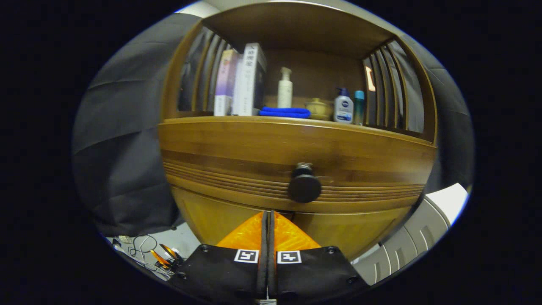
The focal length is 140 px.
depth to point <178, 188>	0.228 m
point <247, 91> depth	0.304 m
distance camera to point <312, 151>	0.160 m
